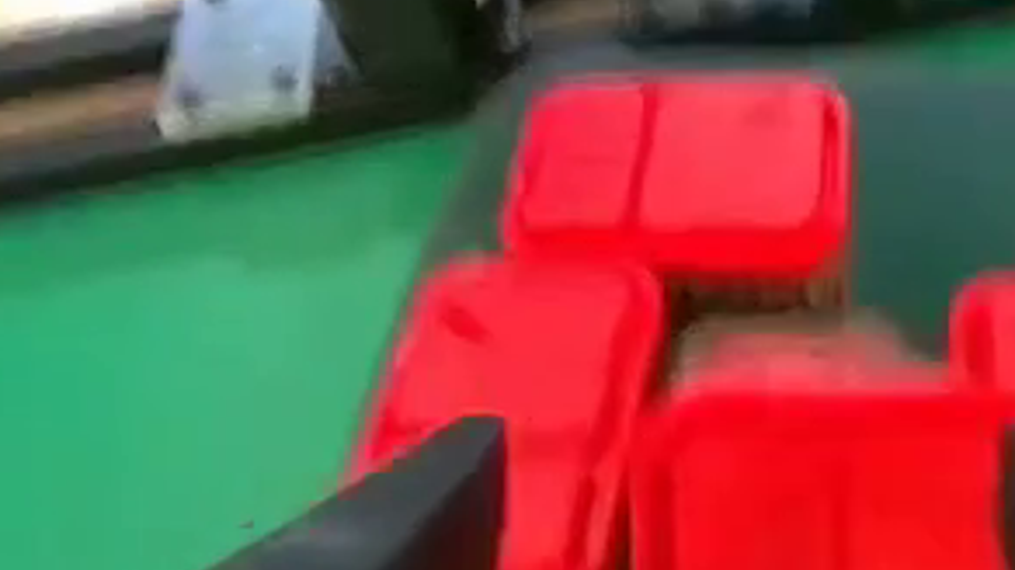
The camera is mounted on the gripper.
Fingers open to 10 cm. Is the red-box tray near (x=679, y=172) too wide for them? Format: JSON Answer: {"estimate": false}
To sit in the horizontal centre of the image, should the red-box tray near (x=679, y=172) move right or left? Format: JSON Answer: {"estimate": "left"}
